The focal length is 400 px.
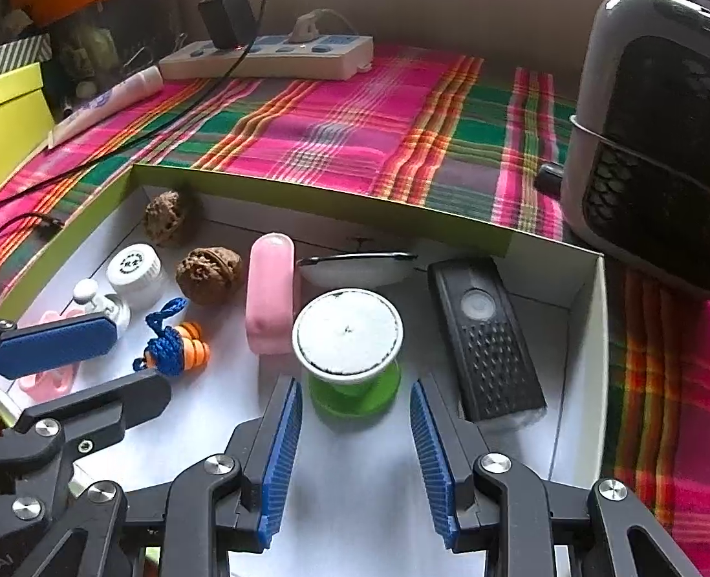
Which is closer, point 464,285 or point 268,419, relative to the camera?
point 268,419

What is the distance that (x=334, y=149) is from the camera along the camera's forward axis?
0.802ft

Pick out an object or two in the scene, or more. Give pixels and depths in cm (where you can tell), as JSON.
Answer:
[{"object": "grey heater", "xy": [690, 138]}, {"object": "black remote", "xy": [484, 339], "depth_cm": 12.6}, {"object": "pink case", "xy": [269, 293], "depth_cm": 14.2}]

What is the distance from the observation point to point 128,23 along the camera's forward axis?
1.300ft

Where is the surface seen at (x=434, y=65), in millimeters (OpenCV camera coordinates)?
(81, -226, 353)

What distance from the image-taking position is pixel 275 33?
46.4cm

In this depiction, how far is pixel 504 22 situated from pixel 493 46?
34 millimetres

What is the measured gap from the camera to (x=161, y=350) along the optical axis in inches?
5.33

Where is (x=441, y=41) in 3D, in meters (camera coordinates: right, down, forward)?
(0.104, -0.296, 0.404)

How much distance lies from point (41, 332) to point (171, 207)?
0.09 meters

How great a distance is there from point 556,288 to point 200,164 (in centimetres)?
22.8

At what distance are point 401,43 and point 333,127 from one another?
0.26 meters

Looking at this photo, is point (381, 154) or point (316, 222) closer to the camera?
point (316, 222)

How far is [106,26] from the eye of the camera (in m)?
0.37

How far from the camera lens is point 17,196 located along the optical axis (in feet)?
0.87

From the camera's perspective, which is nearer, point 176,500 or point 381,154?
point 176,500

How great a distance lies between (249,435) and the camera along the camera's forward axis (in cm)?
9.1

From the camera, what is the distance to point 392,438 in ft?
0.42
